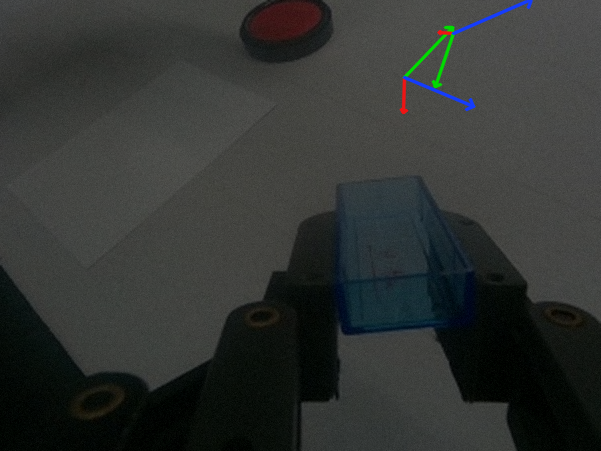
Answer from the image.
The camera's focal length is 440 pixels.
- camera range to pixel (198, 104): 30.2 cm.
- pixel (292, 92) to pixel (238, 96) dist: 3.8 cm.
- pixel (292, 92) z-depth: 28.8 cm.
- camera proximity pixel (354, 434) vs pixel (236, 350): Pixel (236, 350).
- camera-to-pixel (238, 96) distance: 29.8 cm.
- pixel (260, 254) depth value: 22.0 cm.
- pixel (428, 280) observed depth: 7.5 cm.
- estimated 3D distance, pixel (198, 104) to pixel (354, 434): 23.0 cm.
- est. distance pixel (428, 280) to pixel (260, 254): 15.1 cm.
